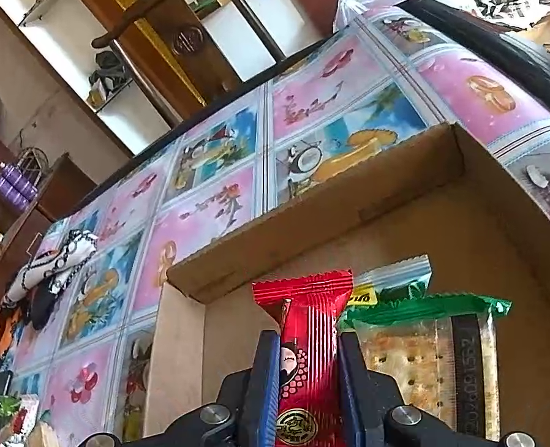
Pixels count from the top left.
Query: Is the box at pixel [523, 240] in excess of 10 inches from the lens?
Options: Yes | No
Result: No
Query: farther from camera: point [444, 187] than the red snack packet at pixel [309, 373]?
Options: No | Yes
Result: Yes
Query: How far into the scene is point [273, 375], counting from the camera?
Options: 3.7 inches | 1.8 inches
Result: 3.7 inches
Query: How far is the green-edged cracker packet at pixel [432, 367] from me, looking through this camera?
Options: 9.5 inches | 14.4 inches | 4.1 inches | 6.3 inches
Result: 4.1 inches
